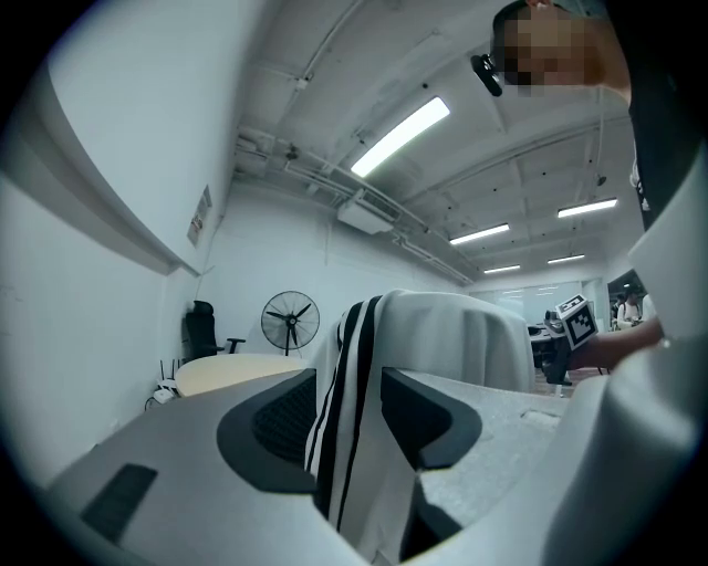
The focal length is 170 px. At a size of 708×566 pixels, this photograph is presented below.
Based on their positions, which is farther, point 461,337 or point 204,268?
point 204,268

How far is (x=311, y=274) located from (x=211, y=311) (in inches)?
60.79

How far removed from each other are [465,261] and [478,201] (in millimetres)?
2901

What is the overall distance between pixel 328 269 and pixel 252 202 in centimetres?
164.7

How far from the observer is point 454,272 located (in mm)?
5093

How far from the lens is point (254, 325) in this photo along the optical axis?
6.824ft

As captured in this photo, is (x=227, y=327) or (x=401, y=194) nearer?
(x=227, y=327)

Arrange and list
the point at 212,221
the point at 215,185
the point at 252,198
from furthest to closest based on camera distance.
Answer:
1. the point at 252,198
2. the point at 212,221
3. the point at 215,185

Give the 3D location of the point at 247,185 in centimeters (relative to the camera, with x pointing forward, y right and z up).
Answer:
(214.8, -169.2, 156.3)

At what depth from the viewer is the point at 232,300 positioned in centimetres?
194.3

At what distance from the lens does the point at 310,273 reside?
8.846 feet

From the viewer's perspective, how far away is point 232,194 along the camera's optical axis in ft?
6.628

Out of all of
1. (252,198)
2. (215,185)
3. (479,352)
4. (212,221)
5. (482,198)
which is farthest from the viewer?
(482,198)

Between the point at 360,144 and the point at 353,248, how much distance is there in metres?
1.851

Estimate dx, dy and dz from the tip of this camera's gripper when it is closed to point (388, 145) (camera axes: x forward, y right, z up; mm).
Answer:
(1301, 344, 1481)

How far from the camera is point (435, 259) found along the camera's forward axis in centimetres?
420.4

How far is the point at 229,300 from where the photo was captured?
191.6cm

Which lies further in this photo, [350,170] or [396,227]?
[396,227]

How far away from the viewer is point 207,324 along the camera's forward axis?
1563mm

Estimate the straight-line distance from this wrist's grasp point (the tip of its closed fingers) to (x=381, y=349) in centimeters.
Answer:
1.3

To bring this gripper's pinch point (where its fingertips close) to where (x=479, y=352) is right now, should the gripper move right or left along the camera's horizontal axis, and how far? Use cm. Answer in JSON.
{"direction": "right", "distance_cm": 7.5}

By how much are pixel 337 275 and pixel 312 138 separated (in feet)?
7.170

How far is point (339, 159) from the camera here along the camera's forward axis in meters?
2.015

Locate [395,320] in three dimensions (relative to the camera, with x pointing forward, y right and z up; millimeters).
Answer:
(119, 30, -27)

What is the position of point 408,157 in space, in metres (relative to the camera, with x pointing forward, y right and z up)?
(2.176, 0.844, 1.976)

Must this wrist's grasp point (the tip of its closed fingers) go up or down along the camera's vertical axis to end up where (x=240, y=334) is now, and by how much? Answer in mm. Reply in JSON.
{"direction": "down", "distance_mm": 627}

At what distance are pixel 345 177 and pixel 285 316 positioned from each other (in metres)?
2.338
